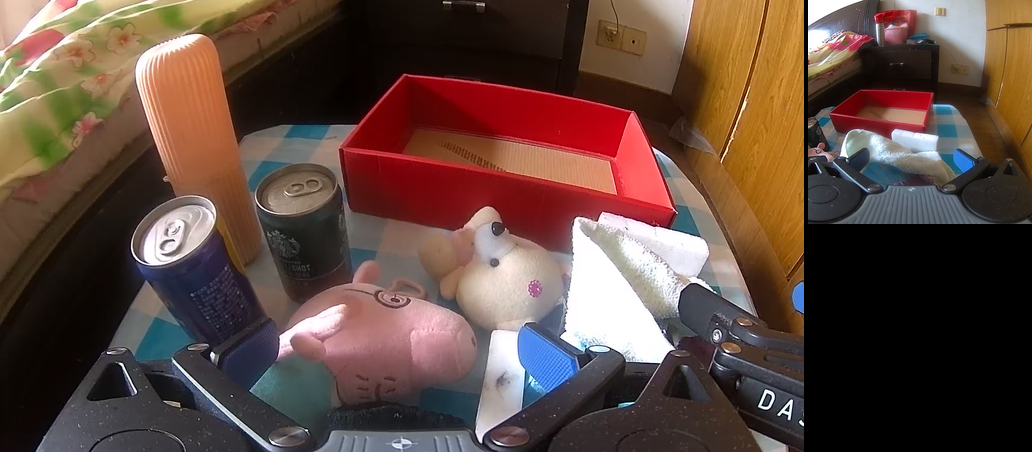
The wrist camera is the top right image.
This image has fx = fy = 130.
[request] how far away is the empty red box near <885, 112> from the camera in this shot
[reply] 42.8 centimeters
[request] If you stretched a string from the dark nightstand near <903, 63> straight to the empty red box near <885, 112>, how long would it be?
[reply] 47.1 centimeters
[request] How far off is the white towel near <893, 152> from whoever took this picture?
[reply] 16.5 centimeters
